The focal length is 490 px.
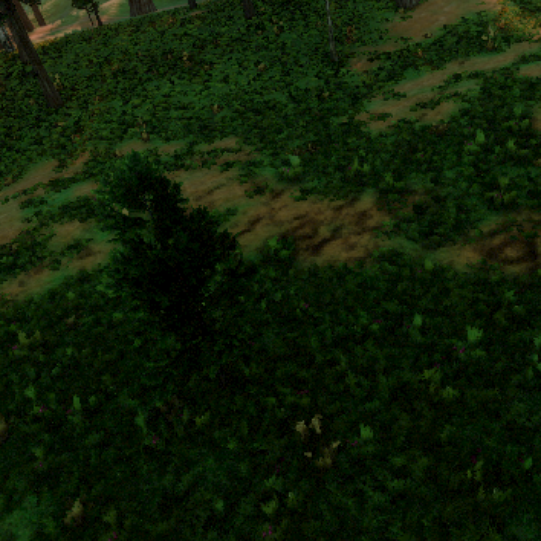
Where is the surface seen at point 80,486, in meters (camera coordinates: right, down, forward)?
(-2.41, 2.77, 6.31)

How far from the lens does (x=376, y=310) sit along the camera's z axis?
784 cm

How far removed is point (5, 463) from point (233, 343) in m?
3.88

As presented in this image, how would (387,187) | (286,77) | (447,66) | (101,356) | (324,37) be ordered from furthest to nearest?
(324,37), (286,77), (447,66), (387,187), (101,356)

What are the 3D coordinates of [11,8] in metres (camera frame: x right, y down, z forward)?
(-10.30, -10.49, 20.39)

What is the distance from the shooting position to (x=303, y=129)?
16.1m

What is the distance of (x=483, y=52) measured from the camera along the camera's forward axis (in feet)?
60.8

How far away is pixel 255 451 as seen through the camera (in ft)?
20.3

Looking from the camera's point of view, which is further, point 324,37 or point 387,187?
point 324,37

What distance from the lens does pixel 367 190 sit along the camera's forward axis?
1148 cm

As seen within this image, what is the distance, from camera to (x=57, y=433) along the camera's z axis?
286 inches

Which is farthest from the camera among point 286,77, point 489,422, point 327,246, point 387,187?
point 286,77

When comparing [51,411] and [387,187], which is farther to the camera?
[387,187]

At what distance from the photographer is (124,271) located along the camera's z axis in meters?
5.67

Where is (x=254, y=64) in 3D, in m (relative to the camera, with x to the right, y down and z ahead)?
(-0.63, -9.09, 21.93)

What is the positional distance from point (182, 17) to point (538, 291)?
27.3 meters

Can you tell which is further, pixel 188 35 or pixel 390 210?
pixel 188 35

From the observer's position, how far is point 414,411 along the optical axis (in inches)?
239

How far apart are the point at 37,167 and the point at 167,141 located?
16.7ft

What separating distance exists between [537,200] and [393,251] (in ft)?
9.85

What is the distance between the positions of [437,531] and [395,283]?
14.4 ft

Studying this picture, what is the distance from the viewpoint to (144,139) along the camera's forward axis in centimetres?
1894

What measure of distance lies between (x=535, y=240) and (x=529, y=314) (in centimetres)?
221
